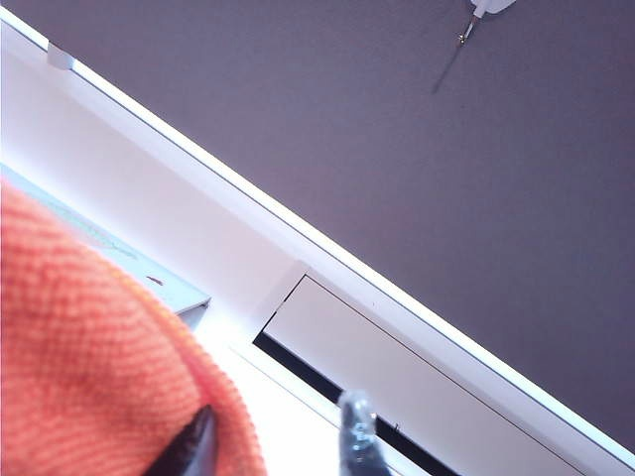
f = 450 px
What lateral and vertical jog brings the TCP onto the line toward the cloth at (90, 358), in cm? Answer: left: 2.7 cm and up: 2.8 cm
